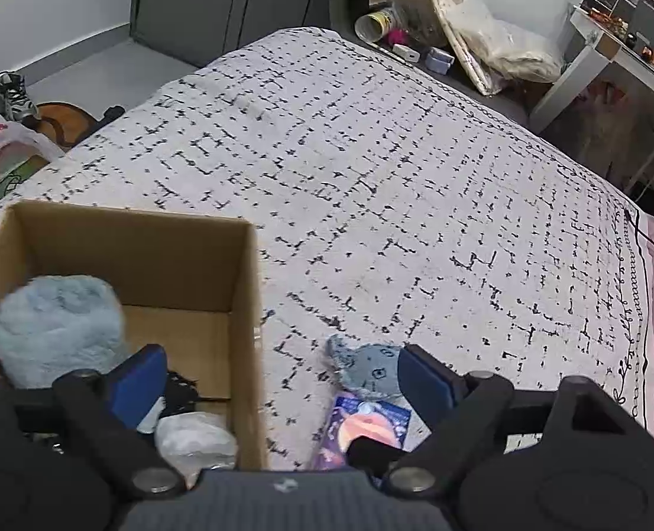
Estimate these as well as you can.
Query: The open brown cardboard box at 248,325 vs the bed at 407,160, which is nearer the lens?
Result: The open brown cardboard box
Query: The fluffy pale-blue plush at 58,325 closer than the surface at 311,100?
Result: Yes
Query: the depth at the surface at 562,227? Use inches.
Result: 20.1 in
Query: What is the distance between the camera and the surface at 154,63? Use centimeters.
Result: 138.2 cm
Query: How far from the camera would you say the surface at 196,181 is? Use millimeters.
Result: 394 mm
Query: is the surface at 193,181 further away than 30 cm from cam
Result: Yes
